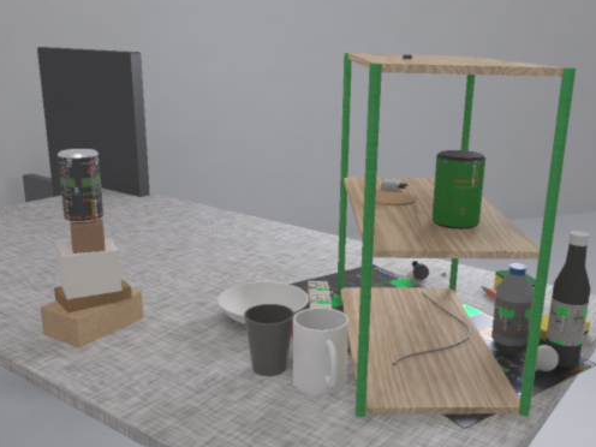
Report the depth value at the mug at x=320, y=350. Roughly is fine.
977 millimeters.
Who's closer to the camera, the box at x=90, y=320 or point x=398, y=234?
Point x=398, y=234.
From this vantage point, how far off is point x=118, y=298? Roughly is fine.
1203 millimeters.
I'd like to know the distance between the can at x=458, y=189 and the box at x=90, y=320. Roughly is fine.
679 millimeters.
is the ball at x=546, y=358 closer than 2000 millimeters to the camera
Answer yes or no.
Yes.
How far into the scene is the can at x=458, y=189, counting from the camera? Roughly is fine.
947 millimeters.
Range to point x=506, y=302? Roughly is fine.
1133 millimeters.
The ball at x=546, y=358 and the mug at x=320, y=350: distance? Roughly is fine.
384 millimeters.
